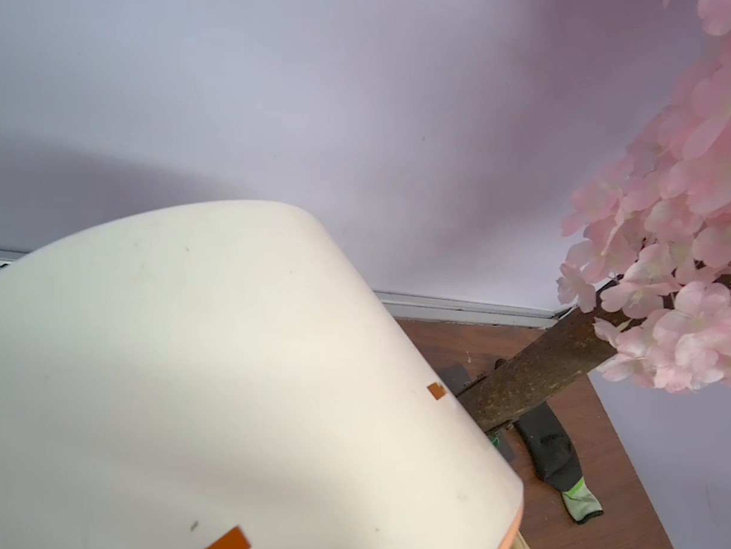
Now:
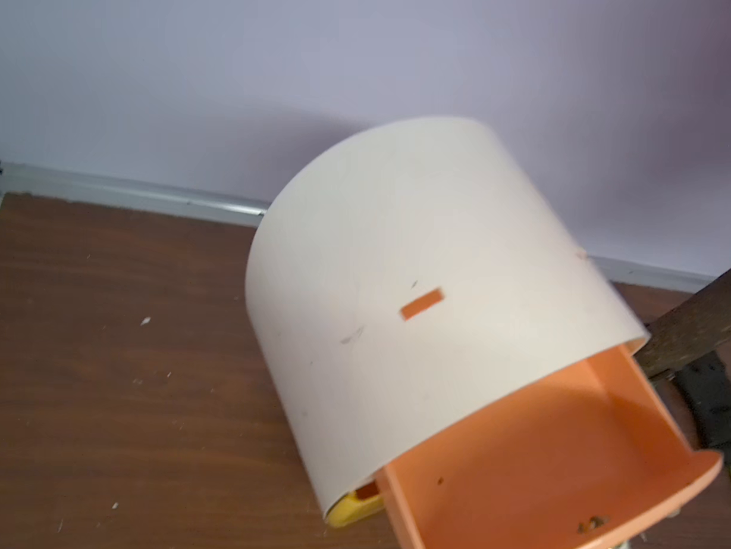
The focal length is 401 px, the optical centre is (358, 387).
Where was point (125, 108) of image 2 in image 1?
out of view
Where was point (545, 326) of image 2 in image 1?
[395, 528]
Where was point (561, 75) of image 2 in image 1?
[379, 125]
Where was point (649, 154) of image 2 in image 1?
[468, 209]
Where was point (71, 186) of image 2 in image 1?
out of view
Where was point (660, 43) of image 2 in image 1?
[470, 104]
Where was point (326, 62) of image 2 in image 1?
[62, 71]
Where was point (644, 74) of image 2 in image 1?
[458, 132]
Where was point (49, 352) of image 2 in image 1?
out of view
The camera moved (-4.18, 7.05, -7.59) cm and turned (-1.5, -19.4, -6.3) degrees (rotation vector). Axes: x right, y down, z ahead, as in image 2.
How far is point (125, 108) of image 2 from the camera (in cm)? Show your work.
Same point in image 1: out of view, so can't triangulate
Depth by eye ≈ 40.3 cm
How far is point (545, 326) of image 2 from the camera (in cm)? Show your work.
Same point in image 1: (395, 528)
Lens distortion: small, but non-square pixels can throw off triangulation
Depth by eye ≈ 19.6 cm
